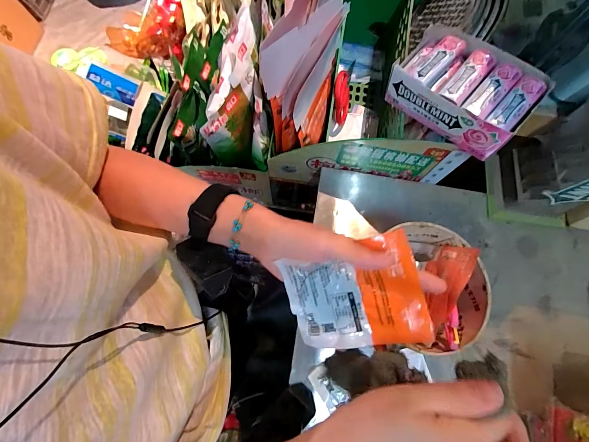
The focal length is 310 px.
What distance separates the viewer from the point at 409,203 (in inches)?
20.80

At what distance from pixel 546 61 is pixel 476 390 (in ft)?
1.349

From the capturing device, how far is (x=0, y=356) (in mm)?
145

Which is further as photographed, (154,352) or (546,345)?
(546,345)

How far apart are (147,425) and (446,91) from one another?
17.94 inches

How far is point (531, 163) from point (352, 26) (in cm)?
41.0

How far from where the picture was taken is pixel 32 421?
0.153 m

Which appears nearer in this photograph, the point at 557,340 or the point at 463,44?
the point at 463,44

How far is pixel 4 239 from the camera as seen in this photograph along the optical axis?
152 millimetres

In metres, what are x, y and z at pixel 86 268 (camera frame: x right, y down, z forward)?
(-0.127, 0.029, 0.187)

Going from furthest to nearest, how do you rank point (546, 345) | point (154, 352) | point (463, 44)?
point (546, 345) > point (463, 44) > point (154, 352)

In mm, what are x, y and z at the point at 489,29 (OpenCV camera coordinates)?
(275, -271, 431)

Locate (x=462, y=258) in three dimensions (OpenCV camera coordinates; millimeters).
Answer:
(198, 44, 359)

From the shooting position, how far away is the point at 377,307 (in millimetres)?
259

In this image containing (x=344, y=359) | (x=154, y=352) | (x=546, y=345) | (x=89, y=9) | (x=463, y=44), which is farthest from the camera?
(x=89, y=9)

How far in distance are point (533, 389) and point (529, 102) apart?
1.341ft

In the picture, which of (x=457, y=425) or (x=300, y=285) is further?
(x=300, y=285)

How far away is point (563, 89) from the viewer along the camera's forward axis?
0.425 metres

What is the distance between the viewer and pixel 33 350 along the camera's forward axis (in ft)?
0.520

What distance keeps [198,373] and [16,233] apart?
0.201 metres

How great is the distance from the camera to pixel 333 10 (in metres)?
0.403

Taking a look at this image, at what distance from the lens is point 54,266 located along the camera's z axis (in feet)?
0.553

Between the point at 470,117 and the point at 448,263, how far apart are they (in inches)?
6.84
